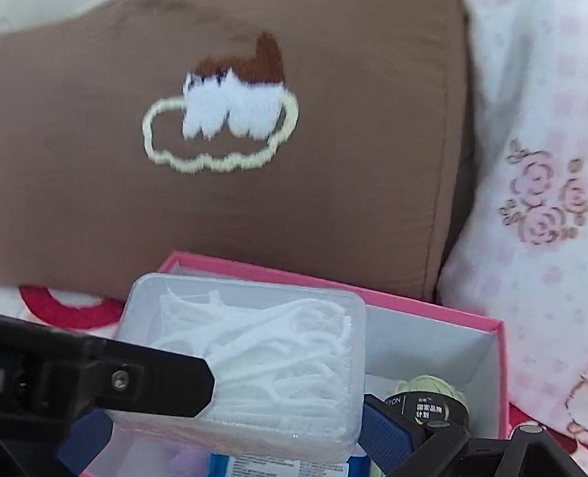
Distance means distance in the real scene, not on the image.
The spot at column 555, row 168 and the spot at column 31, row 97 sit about 21.7 inches from each other.
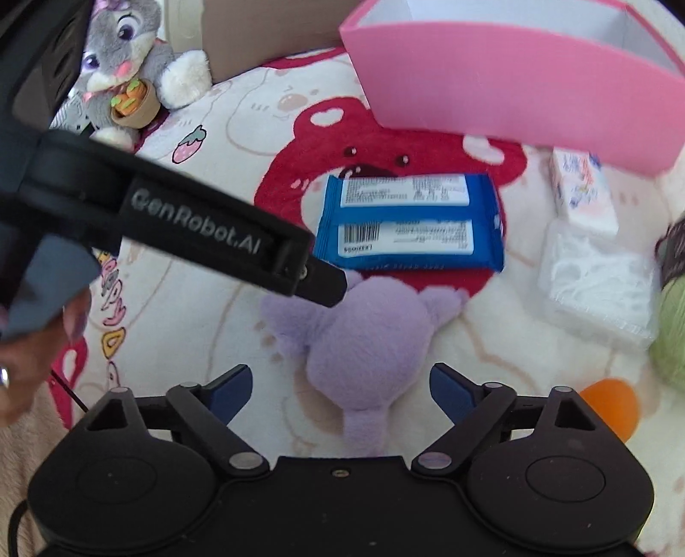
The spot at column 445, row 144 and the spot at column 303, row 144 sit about 5.6 inches from each other.
